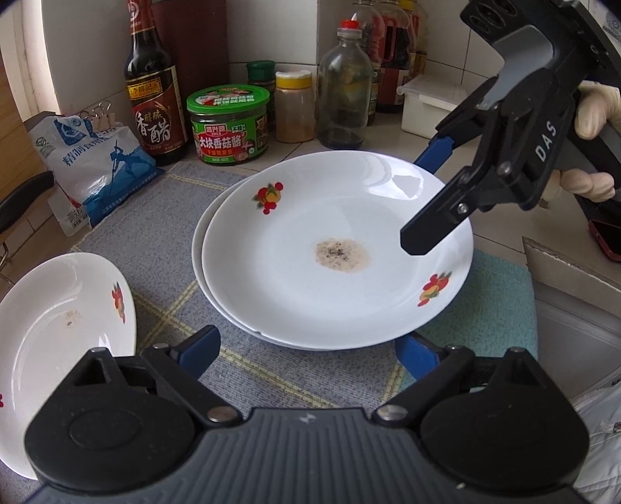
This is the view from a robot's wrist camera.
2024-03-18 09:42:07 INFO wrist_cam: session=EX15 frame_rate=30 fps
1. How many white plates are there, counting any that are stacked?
There are three white plates.
2. What depth would a depth sensor at the camera report for the salt bag @ (x=98, y=162)? In millimetres, please.
~245 millimetres
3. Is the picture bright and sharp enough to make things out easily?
Yes, the scene is well lit and mostly in clear focus.
4. Checking: how far is the brown stain @ (x=338, y=251) from my camera right now? In millimetres, please.
~202 millimetres
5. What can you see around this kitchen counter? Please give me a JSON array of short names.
["white plates with fruit designs", "grey checked cloth", "teal cloth", "dark bottle with a label", "green can", "jar with a yellow lid", "clear bottle with a red cap", "white plastic container", "blue and white bag", "black grippers"]
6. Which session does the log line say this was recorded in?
The log line gives the session as EX15.
